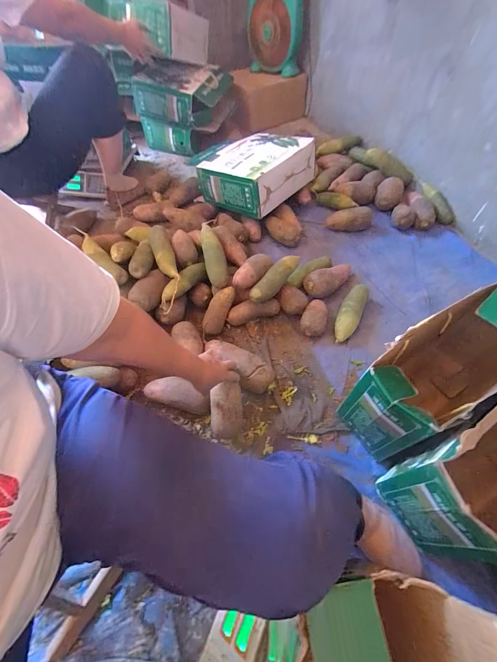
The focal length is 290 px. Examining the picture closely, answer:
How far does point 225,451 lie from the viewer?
0.28 meters

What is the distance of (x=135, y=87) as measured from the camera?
103.9 centimetres

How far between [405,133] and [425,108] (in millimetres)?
125

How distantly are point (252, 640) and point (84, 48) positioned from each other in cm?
130.9

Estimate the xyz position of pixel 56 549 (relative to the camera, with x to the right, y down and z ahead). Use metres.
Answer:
(-0.184, 0.210, 0.277)

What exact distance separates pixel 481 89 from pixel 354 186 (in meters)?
0.40

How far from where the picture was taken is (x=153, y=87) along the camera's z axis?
40.04 inches

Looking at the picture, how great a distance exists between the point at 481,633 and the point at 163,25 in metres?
1.33

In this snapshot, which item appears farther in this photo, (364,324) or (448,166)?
(448,166)

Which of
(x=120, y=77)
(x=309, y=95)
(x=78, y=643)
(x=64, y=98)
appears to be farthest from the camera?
(x=309, y=95)

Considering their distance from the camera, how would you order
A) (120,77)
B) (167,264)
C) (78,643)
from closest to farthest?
(78,643) < (167,264) < (120,77)

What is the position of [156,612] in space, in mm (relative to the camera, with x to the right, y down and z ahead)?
(-162, 498, 511)

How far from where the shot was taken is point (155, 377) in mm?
713

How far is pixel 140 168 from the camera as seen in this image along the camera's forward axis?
118.6 centimetres

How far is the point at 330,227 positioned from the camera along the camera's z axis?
40.39 inches

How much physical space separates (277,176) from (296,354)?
552 mm

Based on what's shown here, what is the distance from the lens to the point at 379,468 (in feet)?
2.05

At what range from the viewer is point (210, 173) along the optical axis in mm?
909

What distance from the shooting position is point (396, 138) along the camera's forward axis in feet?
3.66

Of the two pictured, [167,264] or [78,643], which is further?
[167,264]

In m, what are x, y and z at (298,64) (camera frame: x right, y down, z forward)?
(0.211, -1.127, 1.198)

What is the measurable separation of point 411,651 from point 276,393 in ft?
1.50

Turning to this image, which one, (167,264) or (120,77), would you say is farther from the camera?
(120,77)
